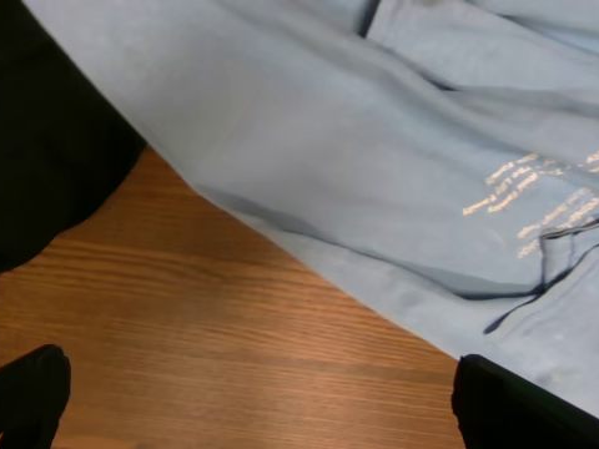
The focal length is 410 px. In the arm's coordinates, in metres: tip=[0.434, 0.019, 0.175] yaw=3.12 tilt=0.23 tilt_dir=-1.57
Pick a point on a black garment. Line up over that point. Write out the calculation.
Black garment: at (1, 147)
Going straight down, the gripper lands at: (264, 214)
Error right in the image ≈ -0.154 m
Error up in the image ≈ 0.044 m
Image right, in the arm's axes = (cos(yaw), sin(yaw)) = (cos(3.12), sin(3.12)) = (-1.000, 0.022)
Image up, in the arm's axes = (-sin(yaw), cos(yaw)) = (-0.022, -1.000)
Move = error right * image right + error up * image up = -0.154 * (-1.000, 0.022) + 0.044 * (-0.022, -1.000) = (0.153, -0.047) m
Target = tip + move = (0.434, 0.019) + (0.153, -0.047) = (0.587, -0.028) m
Distance to move = sqrt(0.153^2 + (-0.047)^2) = 0.160 m
Lined up before moving (within 0.02 m)? 0.160 >= 0.02, so no
